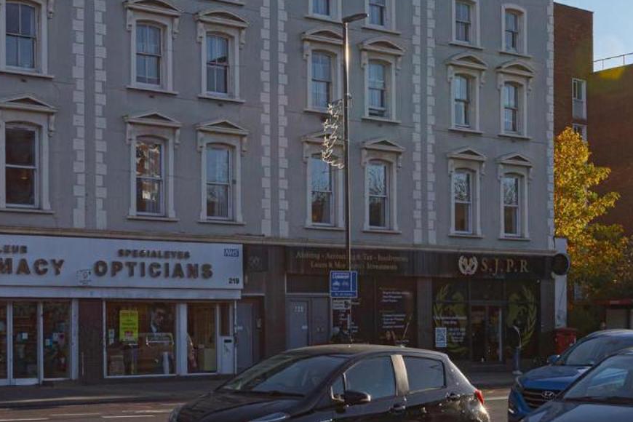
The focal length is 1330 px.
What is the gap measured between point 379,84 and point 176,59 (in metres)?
8.17

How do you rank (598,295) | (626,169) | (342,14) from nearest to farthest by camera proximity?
(342,14), (598,295), (626,169)

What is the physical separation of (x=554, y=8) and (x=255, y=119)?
29.3 metres

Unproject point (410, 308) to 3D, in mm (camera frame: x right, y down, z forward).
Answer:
(2943, 3076, 42969)

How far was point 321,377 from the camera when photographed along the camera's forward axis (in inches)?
536

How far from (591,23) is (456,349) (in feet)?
91.3

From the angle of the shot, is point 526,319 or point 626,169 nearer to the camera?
point 526,319

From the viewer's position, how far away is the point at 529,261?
155 feet

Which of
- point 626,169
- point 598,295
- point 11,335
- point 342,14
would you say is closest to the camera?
point 11,335

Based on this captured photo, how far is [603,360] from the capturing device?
14440mm

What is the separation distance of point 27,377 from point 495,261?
60.9 ft

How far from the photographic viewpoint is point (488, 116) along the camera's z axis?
4602 centimetres

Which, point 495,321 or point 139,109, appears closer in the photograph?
point 139,109

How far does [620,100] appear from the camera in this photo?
239 feet

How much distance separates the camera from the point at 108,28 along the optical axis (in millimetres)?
34703

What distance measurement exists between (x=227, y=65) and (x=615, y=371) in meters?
25.3

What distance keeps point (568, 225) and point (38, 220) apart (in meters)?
27.4

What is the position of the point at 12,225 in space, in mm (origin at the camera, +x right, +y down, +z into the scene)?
(-7582, 376, 32672)

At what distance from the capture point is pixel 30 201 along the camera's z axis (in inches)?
1312

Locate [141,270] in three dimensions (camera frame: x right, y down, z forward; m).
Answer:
(-4.68, 1.60, 35.46)

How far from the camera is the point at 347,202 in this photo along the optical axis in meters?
34.2

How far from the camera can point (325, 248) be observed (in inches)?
1576

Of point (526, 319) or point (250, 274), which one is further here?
point (526, 319)
